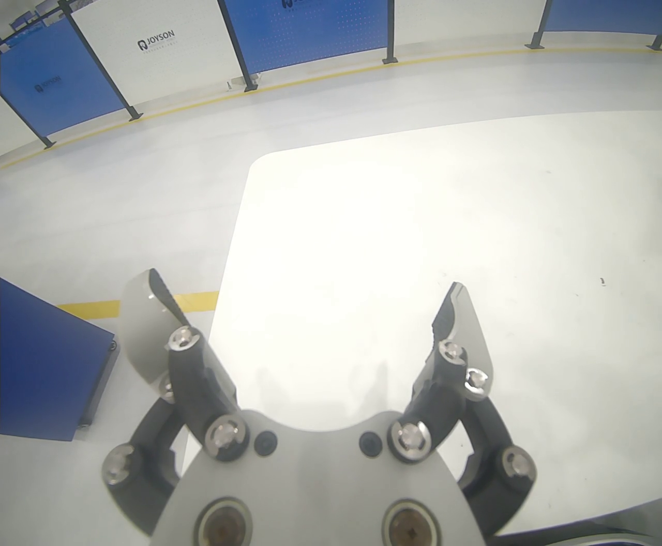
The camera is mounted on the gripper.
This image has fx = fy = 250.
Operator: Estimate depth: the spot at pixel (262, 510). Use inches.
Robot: 2.0 inches, roughly.
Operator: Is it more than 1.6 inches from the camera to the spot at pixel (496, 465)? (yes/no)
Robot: yes
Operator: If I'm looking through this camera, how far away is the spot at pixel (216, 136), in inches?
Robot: Depth: 85.6 inches.
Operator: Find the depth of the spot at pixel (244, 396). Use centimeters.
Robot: Roughly 26.8 centimeters.
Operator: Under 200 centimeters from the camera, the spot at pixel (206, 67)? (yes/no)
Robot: no
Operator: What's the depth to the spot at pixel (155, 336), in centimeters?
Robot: 8.5 centimeters or so.
